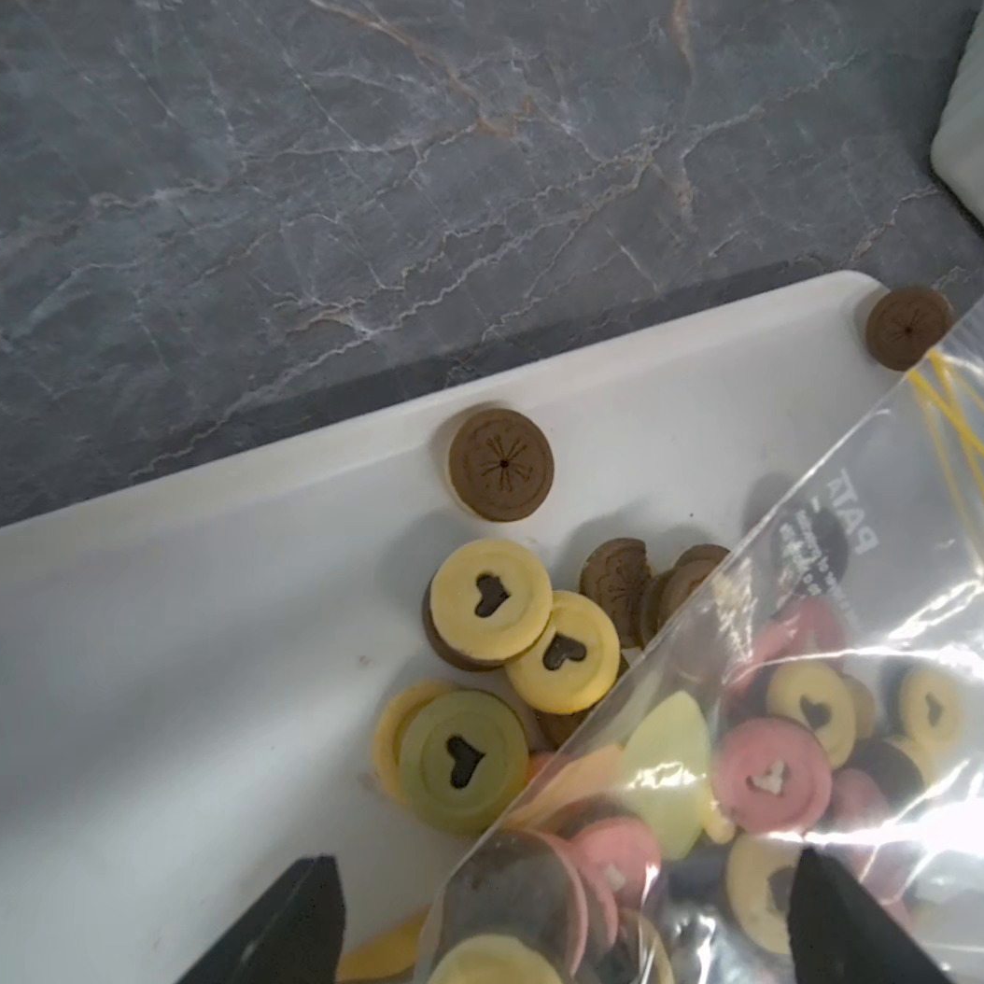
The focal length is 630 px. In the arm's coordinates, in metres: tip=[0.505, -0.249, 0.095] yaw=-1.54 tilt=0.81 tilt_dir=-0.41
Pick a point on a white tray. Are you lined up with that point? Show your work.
White tray: pixel (3, 758)
Spot straight below the gripper: (458, 830)
Gap right in the image ≈ -0.093 m
Gap up in the image ≈ 0.017 m
Image right, in the arm's axes = (cos(yaw), sin(yaw)) = (cos(-1.54), sin(-1.54)) = (0.031, -1.000)
Image up, in the arm's axes = (-sin(yaw), cos(yaw)) = (1.000, 0.031)
Move = gap right * image right + gap up * image up = -0.093 * (0.031, -1.000) + 0.017 * (1.000, 0.031) = (0.014, 0.094) m
New position = tip + move = (0.505, -0.249) + (0.014, 0.094) = (0.519, -0.155) m
Length of the move = sqrt(0.014^2 + 0.094^2) = 0.095 m
Lined up (within 0.02 m)? 0.095 >= 0.02, so no
